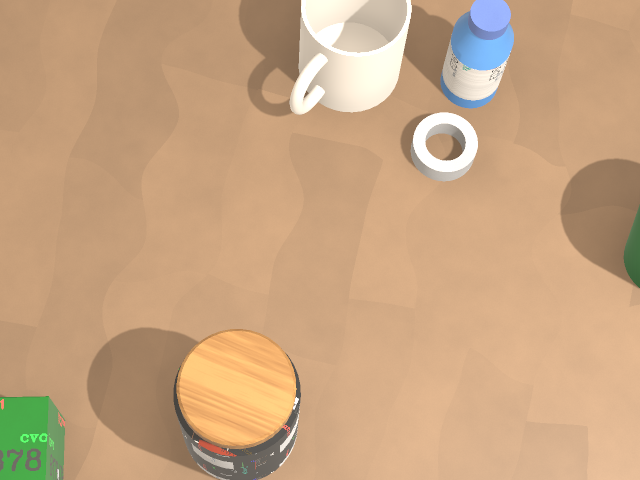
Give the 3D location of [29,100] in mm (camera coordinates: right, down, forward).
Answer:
(-233, -112, 1064)

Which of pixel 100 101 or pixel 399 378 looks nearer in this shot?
pixel 399 378

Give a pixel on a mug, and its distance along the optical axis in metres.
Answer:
(344, 70), 1.003 metres

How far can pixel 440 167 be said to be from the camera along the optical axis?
3.399ft

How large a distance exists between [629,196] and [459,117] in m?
0.149

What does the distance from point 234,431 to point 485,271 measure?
0.901 ft

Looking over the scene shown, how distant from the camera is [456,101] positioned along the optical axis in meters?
1.070

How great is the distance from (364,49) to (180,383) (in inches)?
14.16

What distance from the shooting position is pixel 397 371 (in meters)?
0.999

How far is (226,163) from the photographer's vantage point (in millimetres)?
1051

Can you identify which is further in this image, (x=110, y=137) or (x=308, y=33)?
(x=110, y=137)

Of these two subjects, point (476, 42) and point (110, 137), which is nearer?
point (476, 42)

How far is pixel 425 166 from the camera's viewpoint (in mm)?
1039

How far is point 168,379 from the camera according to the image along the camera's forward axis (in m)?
0.991

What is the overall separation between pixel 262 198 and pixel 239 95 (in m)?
0.091

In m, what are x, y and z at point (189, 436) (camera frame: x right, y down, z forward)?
(-0.085, 0.129, 0.869)

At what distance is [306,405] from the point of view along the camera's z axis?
98.8cm

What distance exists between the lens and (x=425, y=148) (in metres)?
1.041
